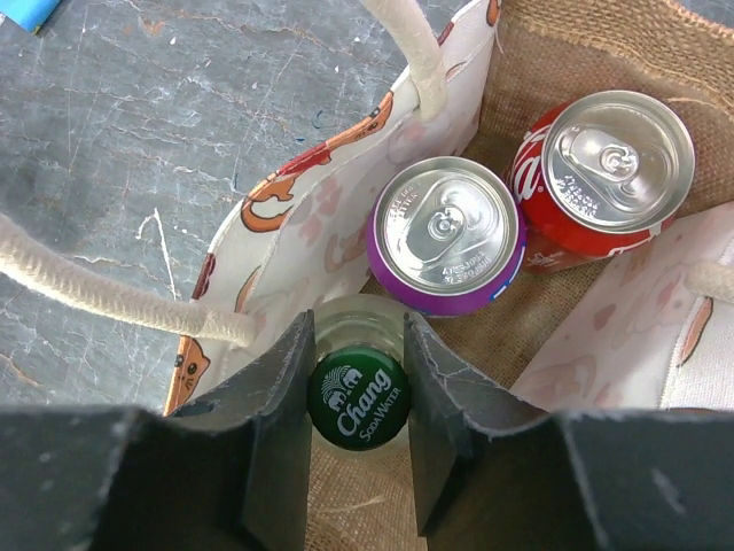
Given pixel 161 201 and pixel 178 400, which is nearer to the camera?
pixel 178 400

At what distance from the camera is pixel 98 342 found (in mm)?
307

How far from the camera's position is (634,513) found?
3.0 centimetres

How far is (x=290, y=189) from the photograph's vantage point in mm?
158

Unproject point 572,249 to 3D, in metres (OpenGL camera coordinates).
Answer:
(0.082, 0.011, -0.178)

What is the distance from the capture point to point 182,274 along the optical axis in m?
0.30

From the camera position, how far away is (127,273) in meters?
0.31

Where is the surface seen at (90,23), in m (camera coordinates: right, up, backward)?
(-0.203, 0.186, -0.325)

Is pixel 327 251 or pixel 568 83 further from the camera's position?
pixel 327 251

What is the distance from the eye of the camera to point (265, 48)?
306 millimetres

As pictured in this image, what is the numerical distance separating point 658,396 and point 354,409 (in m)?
0.11

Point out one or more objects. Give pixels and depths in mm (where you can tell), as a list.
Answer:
- purple can [450,235]: 168 mm
- canvas bag [575,52]: 165 mm
- red can [539,224]: 178 mm
- glass bottle [358,330]

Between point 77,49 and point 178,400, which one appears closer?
point 178,400

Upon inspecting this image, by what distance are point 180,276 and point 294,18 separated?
192 mm

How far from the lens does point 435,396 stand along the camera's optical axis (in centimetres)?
8.4

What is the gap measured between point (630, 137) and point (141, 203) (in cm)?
29.3

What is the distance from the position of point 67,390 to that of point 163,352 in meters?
0.08

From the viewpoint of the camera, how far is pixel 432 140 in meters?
0.20
